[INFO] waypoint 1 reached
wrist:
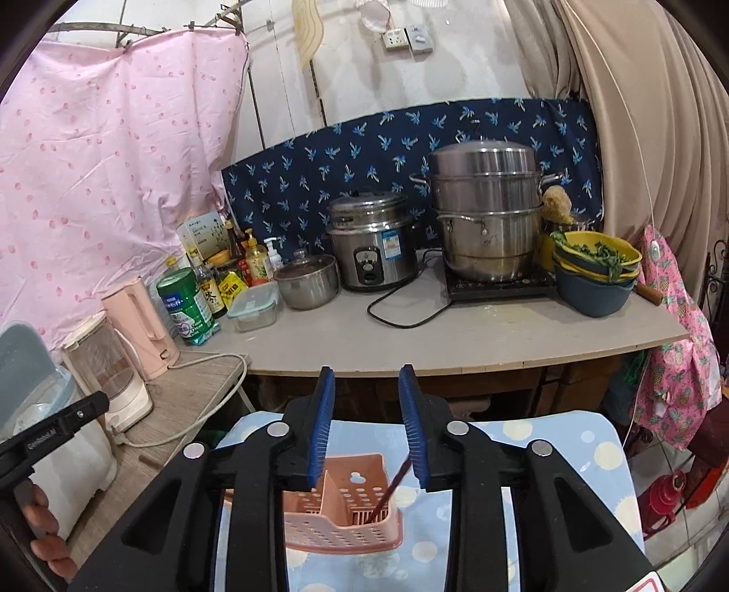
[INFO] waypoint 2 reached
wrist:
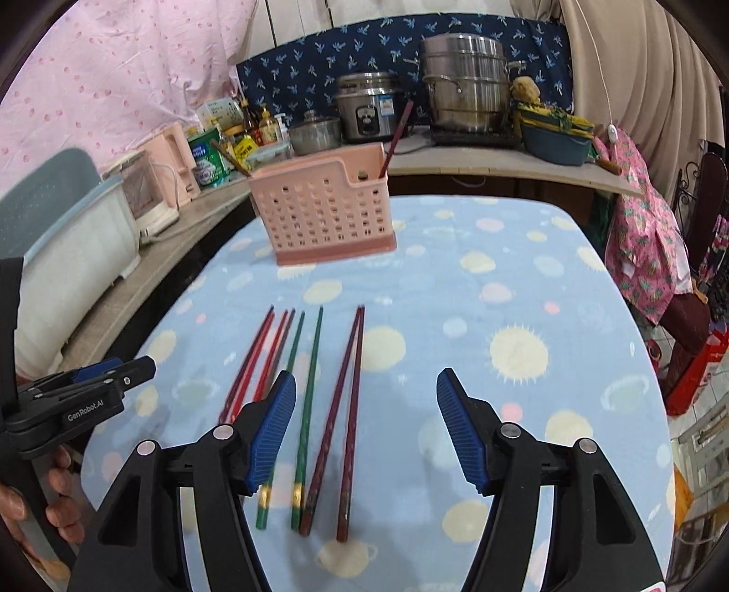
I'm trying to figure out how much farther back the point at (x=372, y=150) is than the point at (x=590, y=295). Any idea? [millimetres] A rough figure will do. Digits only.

85

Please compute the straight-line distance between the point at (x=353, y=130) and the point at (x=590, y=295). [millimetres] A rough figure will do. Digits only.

863

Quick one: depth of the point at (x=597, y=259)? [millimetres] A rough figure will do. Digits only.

315

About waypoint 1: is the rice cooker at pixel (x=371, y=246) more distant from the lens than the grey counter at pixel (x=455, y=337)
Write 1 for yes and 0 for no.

1

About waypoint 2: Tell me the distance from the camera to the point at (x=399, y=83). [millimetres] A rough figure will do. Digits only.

748

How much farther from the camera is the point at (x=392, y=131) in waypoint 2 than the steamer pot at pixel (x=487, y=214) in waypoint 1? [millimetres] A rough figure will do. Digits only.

290

